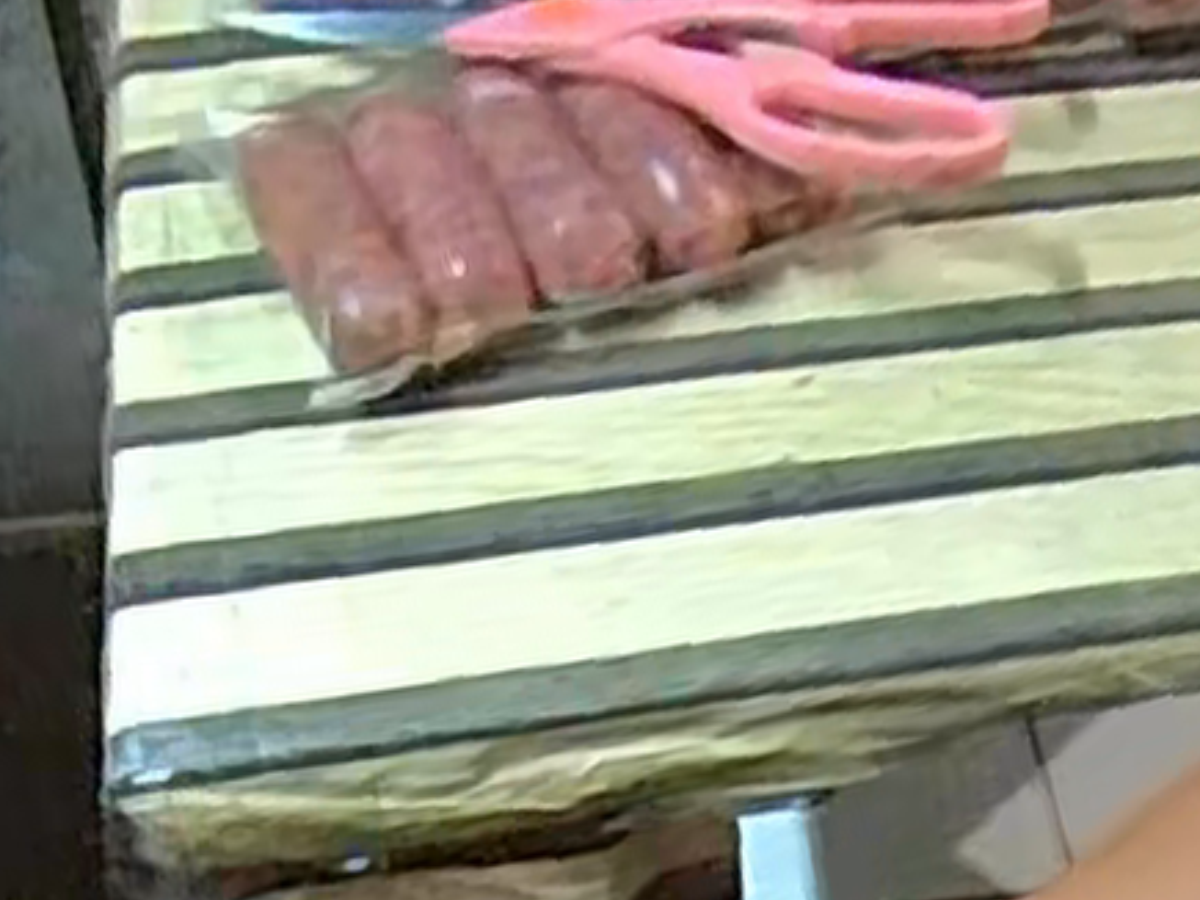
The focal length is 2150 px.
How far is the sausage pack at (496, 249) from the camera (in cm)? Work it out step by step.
Opposite edges: (324, 361), (834, 198)
True span ≈ 13.2 cm
Span in the image = sqrt((834 - 324)^2 + (361 - 198)^2) = 535 px
Depth = focal length * true span / span in the image = 2150 * 13.2 / 535 = 53.0 cm
